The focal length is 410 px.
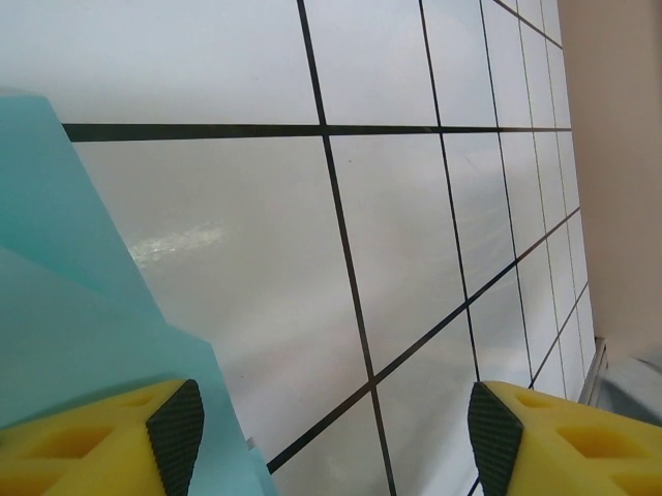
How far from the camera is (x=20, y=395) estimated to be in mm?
78

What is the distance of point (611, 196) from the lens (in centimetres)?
55.4

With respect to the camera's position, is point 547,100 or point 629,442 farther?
point 547,100

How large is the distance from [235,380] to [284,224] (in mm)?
50

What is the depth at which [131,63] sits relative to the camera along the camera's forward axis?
9.8cm

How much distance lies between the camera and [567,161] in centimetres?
48.5

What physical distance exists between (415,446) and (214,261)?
134 millimetres

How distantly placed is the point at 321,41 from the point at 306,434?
14.0 centimetres

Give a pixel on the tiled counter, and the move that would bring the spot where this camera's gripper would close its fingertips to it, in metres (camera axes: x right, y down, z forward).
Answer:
(414, 258), offset (0.039, -0.030, 0.100)

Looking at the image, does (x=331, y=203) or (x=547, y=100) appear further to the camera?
(x=547, y=100)

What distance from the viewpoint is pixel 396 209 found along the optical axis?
0.608 feet

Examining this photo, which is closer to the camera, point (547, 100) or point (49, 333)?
point (49, 333)

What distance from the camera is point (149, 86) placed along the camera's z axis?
10.1 centimetres

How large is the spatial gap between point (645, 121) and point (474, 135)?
1.350 ft

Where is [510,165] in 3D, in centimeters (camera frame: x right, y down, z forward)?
(14.0, -6.5, 31.5)

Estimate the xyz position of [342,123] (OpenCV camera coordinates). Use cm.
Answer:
(0.5, -4.9, 15.9)

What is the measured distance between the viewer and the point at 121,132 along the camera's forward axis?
95 millimetres

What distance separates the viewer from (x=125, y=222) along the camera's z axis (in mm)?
95
